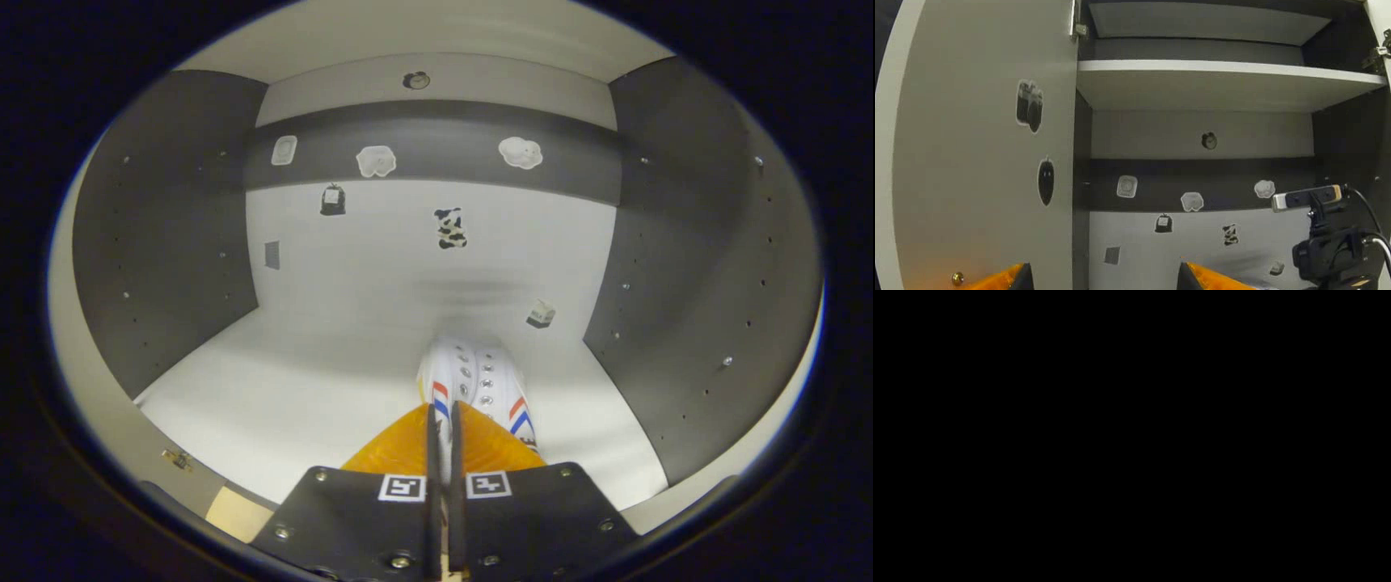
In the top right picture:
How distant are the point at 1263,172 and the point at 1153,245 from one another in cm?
26.1

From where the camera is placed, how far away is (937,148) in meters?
0.101

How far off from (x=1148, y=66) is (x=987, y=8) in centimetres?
22.3

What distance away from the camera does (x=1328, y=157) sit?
487 millimetres

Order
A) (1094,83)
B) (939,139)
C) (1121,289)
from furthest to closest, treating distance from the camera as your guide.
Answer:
1. (1121,289)
2. (1094,83)
3. (939,139)

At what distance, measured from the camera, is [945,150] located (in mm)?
106

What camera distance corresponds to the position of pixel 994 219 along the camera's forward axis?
146mm

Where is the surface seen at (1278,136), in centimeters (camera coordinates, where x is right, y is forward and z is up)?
(28.4, 53.8, 1.6)

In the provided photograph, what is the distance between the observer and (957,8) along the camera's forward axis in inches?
4.13

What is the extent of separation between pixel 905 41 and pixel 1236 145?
53.9 centimetres

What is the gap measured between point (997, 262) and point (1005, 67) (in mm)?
129

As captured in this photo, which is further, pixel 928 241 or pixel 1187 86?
pixel 1187 86

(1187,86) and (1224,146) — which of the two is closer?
(1187,86)

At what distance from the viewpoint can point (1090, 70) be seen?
33.4 centimetres

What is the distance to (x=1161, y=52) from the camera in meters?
0.579

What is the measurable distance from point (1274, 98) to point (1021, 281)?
1.472ft

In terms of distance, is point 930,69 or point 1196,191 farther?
point 1196,191

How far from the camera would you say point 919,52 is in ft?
0.279

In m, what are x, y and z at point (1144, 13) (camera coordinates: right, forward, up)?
(0.025, 0.471, 0.258)

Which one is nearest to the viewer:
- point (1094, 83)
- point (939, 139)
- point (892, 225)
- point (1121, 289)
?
point (892, 225)

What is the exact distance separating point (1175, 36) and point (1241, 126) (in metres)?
0.241

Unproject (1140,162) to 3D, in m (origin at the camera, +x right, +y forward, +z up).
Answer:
(0.013, 0.543, -0.037)

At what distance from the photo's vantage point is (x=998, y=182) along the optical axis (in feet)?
0.502
